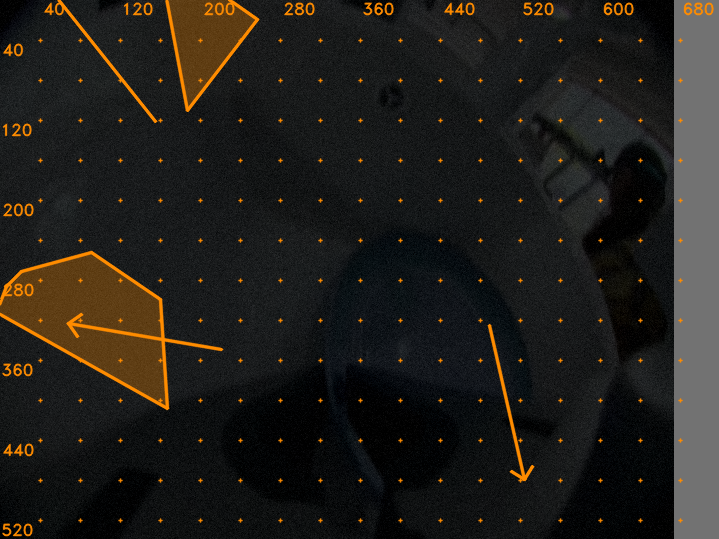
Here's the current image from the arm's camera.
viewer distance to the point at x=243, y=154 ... 10.1 centimetres.
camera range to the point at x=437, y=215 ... 16.1 centimetres.
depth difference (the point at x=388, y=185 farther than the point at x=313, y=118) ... 4.0 centimetres.
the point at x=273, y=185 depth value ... 12.4 centimetres.
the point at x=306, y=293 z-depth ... 13.2 centimetres.
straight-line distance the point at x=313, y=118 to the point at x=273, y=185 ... 5.5 centimetres.
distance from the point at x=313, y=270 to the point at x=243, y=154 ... 9.8 centimetres.
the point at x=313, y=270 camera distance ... 14.1 centimetres.
